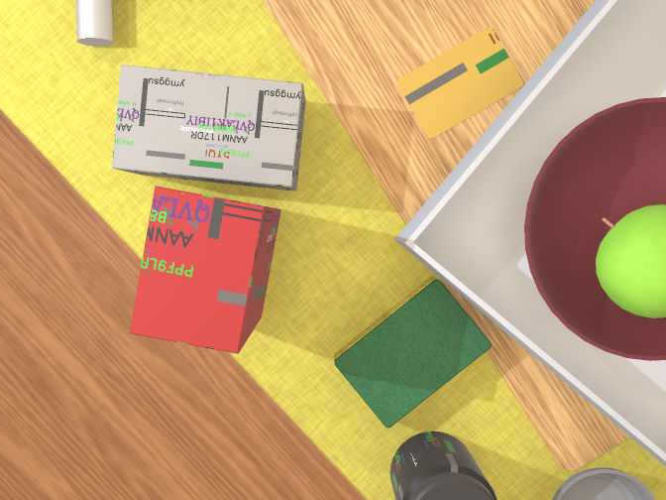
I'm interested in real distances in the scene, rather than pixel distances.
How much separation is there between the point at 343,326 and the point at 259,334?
0.069 meters

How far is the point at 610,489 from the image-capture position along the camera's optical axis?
567 mm

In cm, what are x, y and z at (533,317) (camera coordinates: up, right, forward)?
(-5.4, 16.0, 56.2)

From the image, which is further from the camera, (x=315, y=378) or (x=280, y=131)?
(x=315, y=378)

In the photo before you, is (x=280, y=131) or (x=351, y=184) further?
(x=351, y=184)

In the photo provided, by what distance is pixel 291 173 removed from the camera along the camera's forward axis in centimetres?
48.0

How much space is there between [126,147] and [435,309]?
0.255 meters

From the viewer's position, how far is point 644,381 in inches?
22.27

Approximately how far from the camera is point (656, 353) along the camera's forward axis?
19.89 inches

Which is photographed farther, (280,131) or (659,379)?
(659,379)

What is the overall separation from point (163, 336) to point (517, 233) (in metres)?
0.296

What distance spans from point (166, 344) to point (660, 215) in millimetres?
1139

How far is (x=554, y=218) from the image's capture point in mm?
544

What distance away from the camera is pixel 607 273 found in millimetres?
502

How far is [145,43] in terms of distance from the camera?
0.551 metres

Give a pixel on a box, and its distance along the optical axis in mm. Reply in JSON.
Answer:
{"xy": [209, 127], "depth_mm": 478}

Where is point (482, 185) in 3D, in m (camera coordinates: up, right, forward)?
(0.051, 0.118, 0.557)

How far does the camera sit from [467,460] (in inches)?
19.92

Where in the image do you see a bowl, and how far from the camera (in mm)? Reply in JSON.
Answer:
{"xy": [625, 180], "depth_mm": 550}

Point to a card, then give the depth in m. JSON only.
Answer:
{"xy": [460, 82], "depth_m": 0.554}
